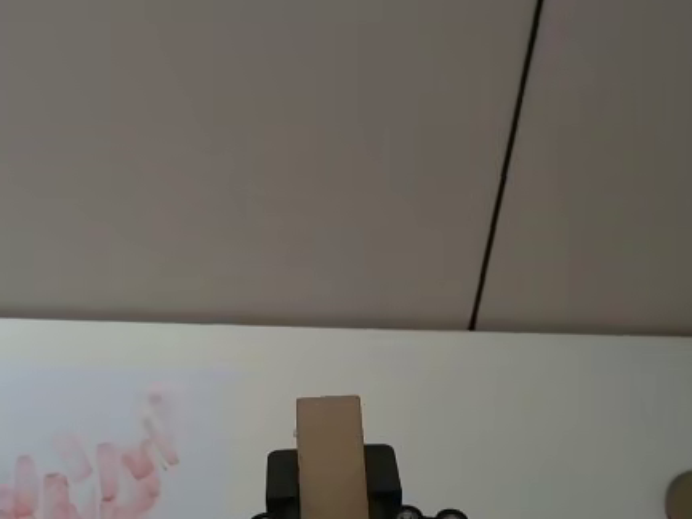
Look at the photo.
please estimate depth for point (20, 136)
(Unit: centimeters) About 37.3 centimeters.
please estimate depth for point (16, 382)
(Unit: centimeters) About 38.4 centimeters.
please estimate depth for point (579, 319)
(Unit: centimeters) About 45.0 centimeters.
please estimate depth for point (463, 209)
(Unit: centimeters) About 40.2 centimeters.
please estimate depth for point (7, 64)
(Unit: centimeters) About 34.9 centimeters.
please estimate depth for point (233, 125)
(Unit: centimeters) About 37.1 centimeters.
